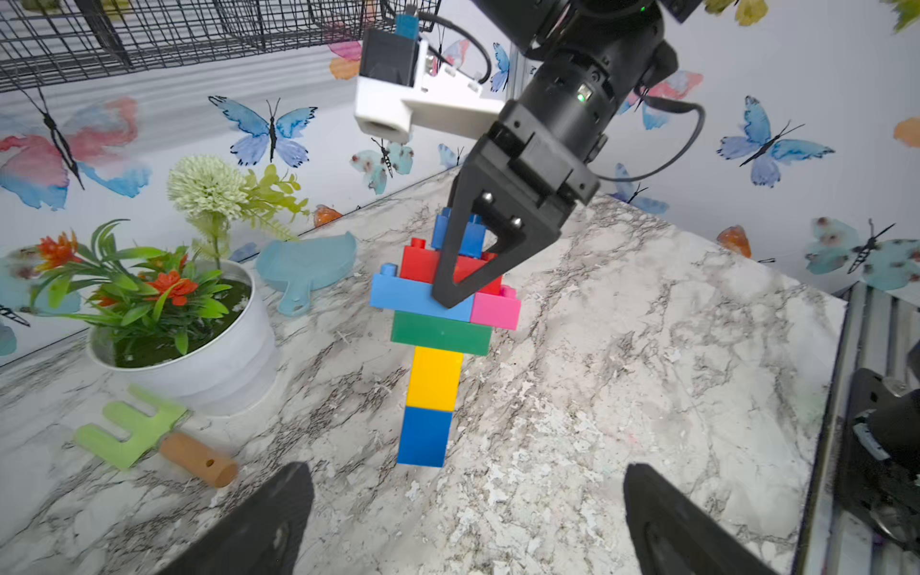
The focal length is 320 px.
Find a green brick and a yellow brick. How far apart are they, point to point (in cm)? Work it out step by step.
Green brick: at (417, 330), depth ≈ 19.4 cm
Yellow brick: at (436, 364), depth ≈ 20.3 cm
Offset in the image plane ≈ 2.4 cm
Depth offset = 20.3 − 19.4 = 0.9 cm
Straight-line distance = √(offset in the image plane² + depth offset²) = √(2.4² + 0.9²) = 2.6 cm
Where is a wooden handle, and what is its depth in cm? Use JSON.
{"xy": [183, 450], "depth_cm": 30.1}
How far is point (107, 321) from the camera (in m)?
0.247
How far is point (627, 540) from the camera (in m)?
0.287
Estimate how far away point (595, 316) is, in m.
0.461
